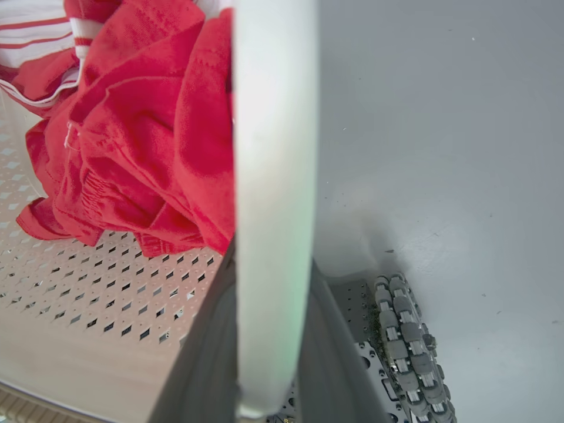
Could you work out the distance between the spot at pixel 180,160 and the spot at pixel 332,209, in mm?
371 mm.
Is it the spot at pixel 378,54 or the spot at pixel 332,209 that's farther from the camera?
The spot at pixel 332,209.
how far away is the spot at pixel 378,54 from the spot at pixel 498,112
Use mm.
175 mm.
